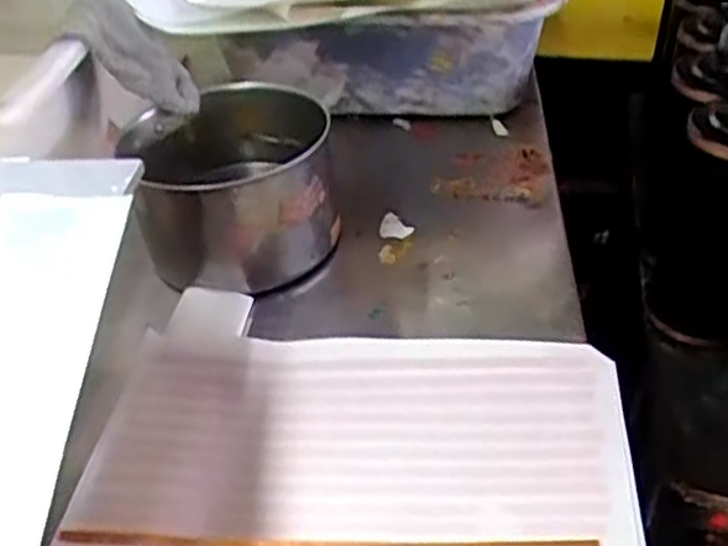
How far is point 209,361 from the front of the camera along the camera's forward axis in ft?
1.670

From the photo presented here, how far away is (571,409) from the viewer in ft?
1.499

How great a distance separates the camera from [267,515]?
0.421 metres

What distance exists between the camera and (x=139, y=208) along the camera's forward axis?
1.876ft

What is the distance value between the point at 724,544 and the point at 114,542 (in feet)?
1.421

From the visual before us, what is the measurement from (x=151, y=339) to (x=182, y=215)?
0.081 m

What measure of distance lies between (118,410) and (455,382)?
0.190m

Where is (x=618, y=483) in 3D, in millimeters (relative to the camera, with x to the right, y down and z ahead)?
(124, 103, 411)

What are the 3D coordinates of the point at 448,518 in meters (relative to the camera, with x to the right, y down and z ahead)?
(0.041, 0.118, 0.409)

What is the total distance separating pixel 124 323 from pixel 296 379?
5.12 inches

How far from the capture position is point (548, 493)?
16.28 inches

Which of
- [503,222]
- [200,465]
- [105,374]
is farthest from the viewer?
[503,222]

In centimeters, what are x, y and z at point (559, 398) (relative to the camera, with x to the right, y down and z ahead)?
(10.7, 6.9, 46.4)

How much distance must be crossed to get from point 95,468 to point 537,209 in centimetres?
35.6

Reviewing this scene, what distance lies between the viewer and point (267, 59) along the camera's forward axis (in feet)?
2.448

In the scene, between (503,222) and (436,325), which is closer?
(436,325)

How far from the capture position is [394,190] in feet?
2.506

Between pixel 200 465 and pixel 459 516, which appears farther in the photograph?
pixel 200 465

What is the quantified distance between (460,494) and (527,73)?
1.448 ft

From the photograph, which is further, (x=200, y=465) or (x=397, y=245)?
(x=397, y=245)

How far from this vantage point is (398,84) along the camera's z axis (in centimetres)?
78.4

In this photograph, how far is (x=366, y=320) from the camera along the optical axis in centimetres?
54.0

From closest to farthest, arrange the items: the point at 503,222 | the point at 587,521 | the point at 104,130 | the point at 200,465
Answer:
the point at 587,521 < the point at 200,465 < the point at 503,222 < the point at 104,130
